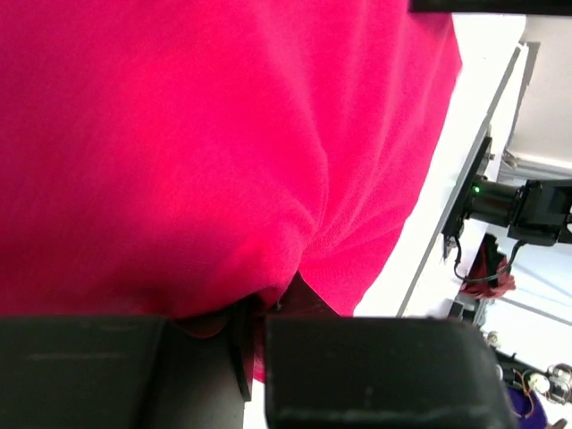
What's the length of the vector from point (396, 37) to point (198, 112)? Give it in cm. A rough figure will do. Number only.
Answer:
10
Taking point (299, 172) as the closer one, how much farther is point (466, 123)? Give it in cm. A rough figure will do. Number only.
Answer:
29
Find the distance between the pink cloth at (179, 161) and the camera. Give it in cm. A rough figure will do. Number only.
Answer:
9
